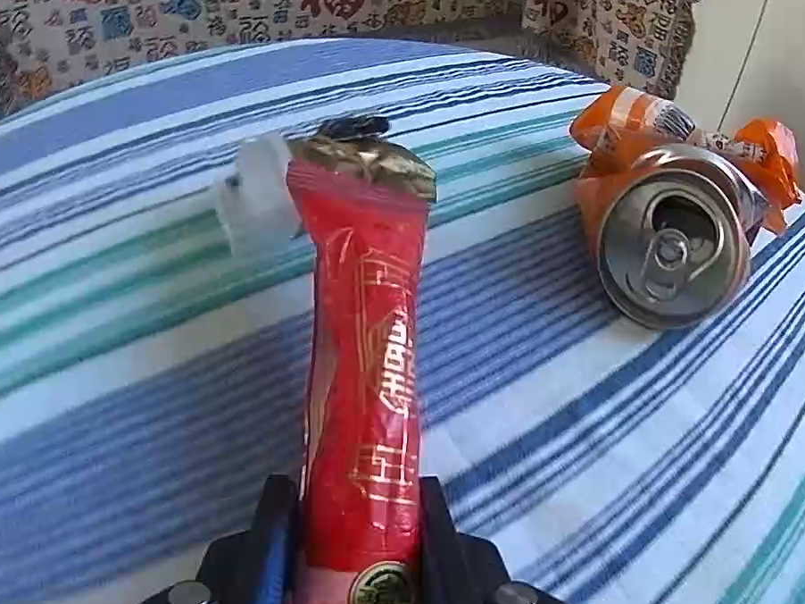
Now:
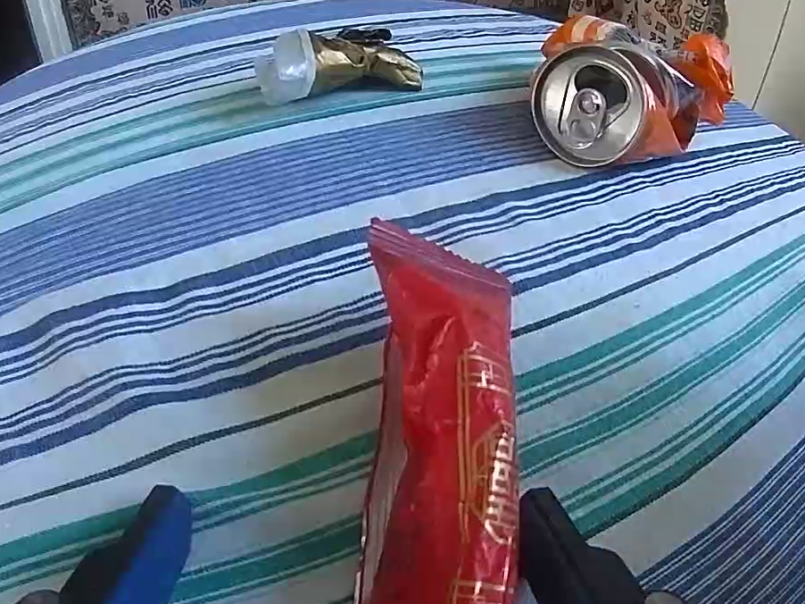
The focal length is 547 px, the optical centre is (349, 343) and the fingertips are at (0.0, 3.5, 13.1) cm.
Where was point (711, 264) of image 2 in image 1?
[794, 451]
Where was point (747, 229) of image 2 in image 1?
out of view
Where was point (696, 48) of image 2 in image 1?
[764, 142]
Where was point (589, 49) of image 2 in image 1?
[667, 173]
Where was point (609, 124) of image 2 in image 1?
[691, 273]
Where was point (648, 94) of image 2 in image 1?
[739, 232]
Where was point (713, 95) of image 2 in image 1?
[778, 200]
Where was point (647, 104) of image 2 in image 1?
[740, 247]
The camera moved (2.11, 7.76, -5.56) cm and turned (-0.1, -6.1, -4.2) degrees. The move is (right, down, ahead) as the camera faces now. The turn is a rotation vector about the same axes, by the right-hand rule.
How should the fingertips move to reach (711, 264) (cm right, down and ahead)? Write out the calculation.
Same point in image 1: (794, 451)
Lens distortion: too large to triangulate
Estimated depth ≈ 17.6 cm
Right of the camera ≈ 14.0 cm
Down from the camera ≈ -3.1 cm
From the fingertips = (right, down, depth) − fingertips = (14.0, -3.1, 17.6) − (0.0, 3.5, 13.1) = (14.0, -6.6, 4.5) cm
Is that point where the fingertips would close? no
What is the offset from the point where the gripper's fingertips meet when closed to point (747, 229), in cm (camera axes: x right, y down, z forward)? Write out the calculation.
Same point in image 1: out of view, so can't triangulate
Estimated depth ≈ 19.2 cm
Right of the camera ≈ 17.7 cm
Down from the camera ≈ -5.1 cm
From the fingertips = (right, down, depth) − fingertips = (17.7, -5.1, 19.2) − (0.0, 3.5, 13.1) = (17.7, -8.6, 6.1) cm
Is that point where the fingertips would close? no
